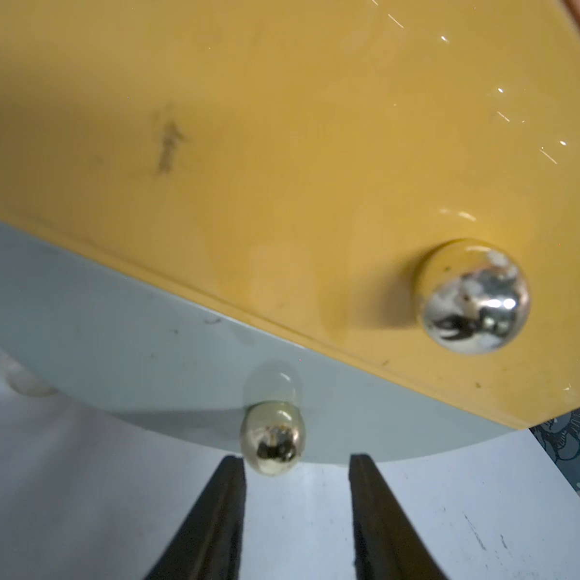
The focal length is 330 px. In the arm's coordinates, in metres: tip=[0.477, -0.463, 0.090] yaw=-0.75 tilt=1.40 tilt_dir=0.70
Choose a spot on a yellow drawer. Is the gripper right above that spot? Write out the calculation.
Yellow drawer: at (252, 150)
Where the gripper would land: (299, 467)
Gap right in the picture ~ -0.053 m
Gap up in the picture ~ 0.012 m
Picture right, in the arm's axes = (cos(yaw), sin(yaw)) = (cos(-0.75), sin(-0.75)) = (0.732, -0.682)
Picture up, in the arm's axes = (-sin(yaw), cos(yaw)) = (0.682, 0.732)
Move = gap right * picture right + gap up * picture up = -0.053 * (0.732, -0.682) + 0.012 * (0.682, 0.732) = (-0.031, 0.045) m
New position = tip + move = (0.477, -0.463) + (-0.031, 0.045) = (0.446, -0.418) m
Distance to move = sqrt((-0.031)**2 + 0.045**2) = 0.055 m
Lined up (within 0.02 m)? 0.055 >= 0.02, so no
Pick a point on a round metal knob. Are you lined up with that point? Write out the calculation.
Round metal knob: at (481, 268)
Where the gripper would land: (299, 467)
Gap right in the picture ~ -0.008 m, ignoring height (the point only appears right of the landing spot because of the viewpoint)
Gap up in the picture ~ 0.006 m
Picture right, in the arm's axes = (cos(yaw), sin(yaw)) = (cos(-0.75), sin(-0.75)) = (0.732, -0.682)
Picture up, in the arm's axes = (-sin(yaw), cos(yaw)) = (0.682, 0.732)
Move = gap right * picture right + gap up * picture up = -0.008 * (0.732, -0.682) + 0.006 * (0.682, 0.732) = (-0.002, 0.010) m
New position = tip + move = (0.477, -0.463) + (-0.002, 0.010) = (0.475, -0.453) m
Distance to move = sqrt((-0.002)**2 + 0.010**2) = 0.010 m
Lined up (within 0.02 m)? 0.010 < 0.02, so yes
